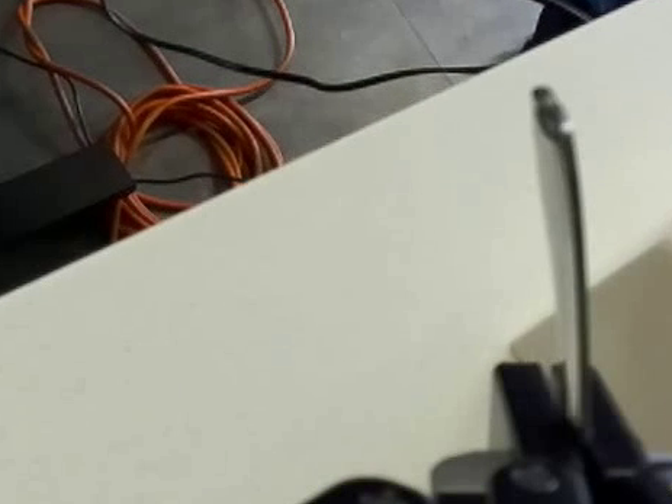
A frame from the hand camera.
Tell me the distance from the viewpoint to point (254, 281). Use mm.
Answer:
Roughly 234mm
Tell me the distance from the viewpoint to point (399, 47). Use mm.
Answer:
Roughly 1398mm
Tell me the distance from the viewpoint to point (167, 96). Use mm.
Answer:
Roughly 1206mm
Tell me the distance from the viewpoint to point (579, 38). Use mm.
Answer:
Roughly 304mm
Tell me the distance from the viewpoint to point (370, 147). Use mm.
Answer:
Roughly 261mm
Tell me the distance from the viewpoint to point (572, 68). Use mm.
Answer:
Roughly 298mm
